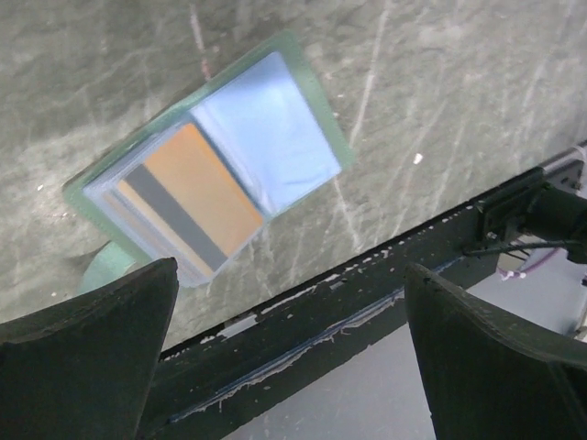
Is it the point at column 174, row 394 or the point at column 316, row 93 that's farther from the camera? The point at column 174, row 394 is deeper.
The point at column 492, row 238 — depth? Around 44.8 cm.
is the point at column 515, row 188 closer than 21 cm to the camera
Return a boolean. false
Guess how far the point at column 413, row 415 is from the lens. Around 56.1 cm.
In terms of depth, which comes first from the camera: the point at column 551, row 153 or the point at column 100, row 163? Looks like the point at column 100, row 163.
